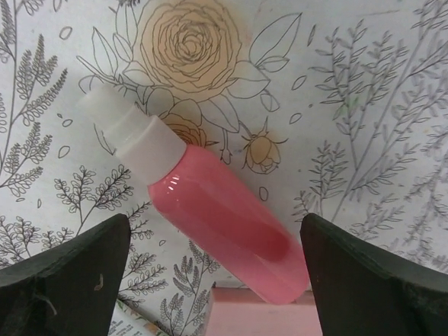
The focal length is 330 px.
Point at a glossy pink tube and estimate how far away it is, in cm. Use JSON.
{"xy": [200, 197], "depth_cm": 12.0}
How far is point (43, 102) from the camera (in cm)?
13.1
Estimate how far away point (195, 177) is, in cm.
11.8
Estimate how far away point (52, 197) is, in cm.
14.9
